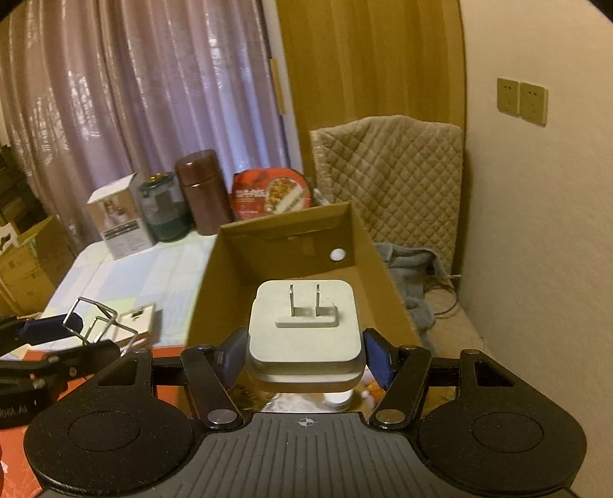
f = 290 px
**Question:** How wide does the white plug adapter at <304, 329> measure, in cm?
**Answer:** 5.1 centimeters

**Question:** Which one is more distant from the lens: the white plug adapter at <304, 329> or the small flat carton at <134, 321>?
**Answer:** the small flat carton

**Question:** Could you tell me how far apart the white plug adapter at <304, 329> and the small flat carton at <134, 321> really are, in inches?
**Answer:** 18.0 inches

